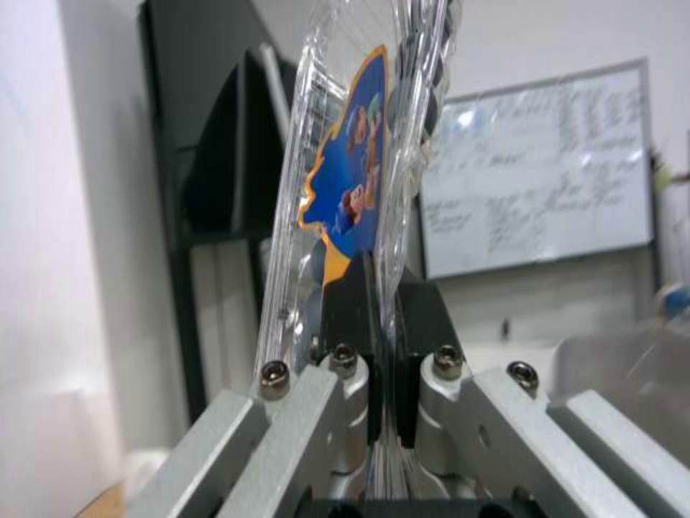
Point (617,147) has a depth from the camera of 2.28 metres.
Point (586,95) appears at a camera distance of 2.25 metres.
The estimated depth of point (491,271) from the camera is 2.62 metres.
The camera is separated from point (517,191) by 2.31 metres.
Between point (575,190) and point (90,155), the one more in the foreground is point (90,155).
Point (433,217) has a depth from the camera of 2.34 metres.
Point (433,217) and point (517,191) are 0.57 metres apart.
